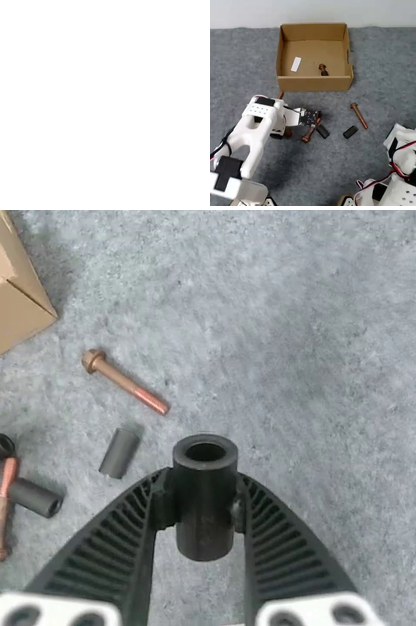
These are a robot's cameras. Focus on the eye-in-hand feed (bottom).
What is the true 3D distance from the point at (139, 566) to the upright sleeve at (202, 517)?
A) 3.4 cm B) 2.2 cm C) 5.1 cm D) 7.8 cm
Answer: A)
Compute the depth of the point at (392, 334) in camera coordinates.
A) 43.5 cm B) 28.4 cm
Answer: B)
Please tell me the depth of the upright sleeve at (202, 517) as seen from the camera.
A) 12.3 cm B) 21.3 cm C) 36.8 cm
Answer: A)
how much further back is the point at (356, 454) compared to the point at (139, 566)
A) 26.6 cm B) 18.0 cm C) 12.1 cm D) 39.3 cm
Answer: B)
